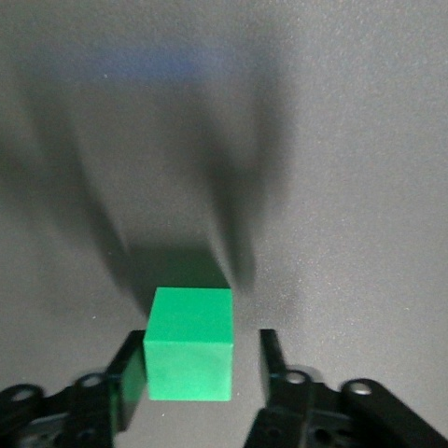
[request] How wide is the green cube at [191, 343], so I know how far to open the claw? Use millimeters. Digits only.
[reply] 34
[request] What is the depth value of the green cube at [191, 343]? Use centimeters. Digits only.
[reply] 13.8
